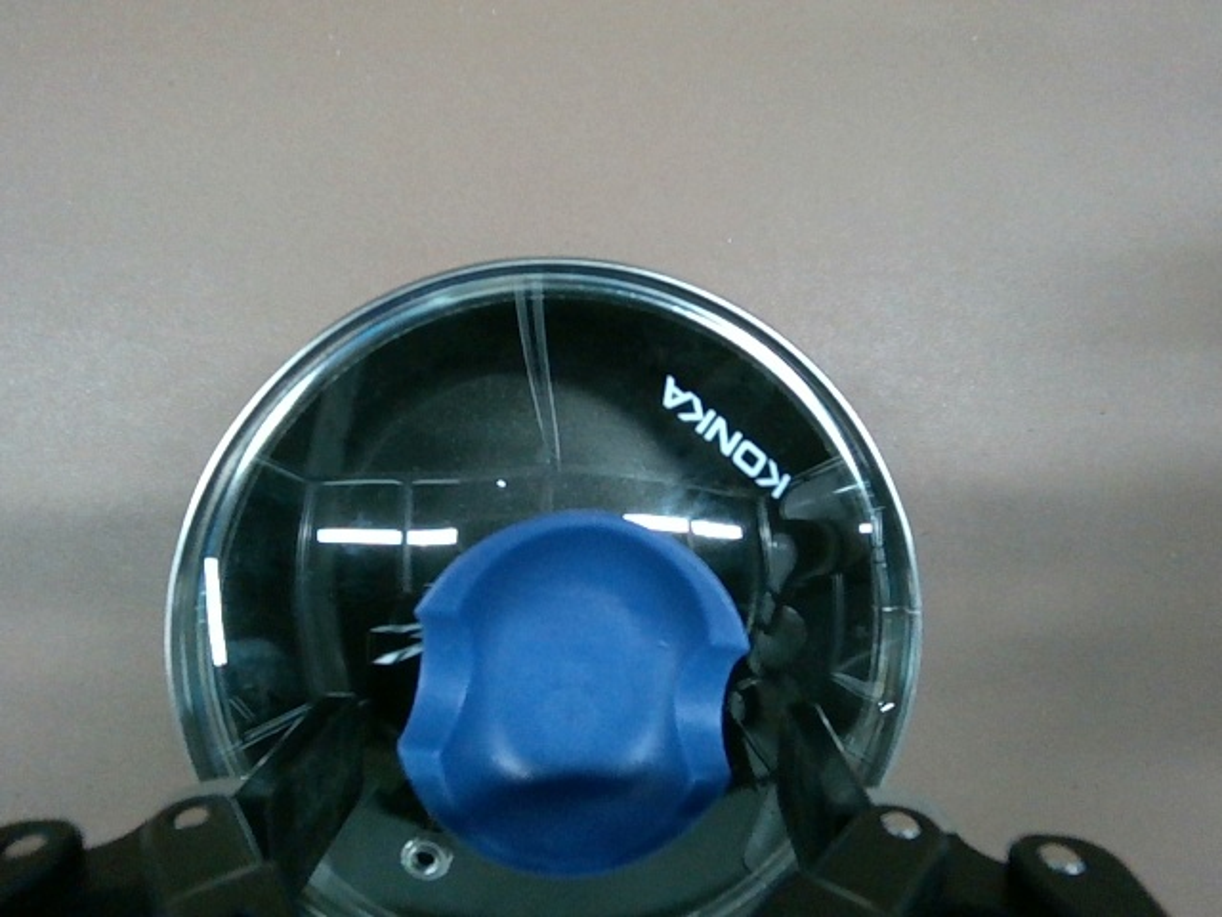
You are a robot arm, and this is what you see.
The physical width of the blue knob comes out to 2 inches.
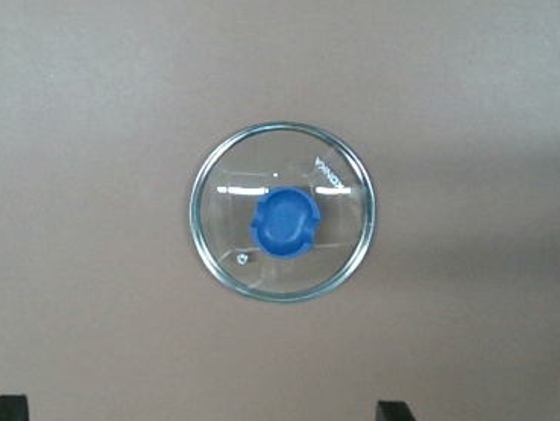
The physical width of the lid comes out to 7 inches.
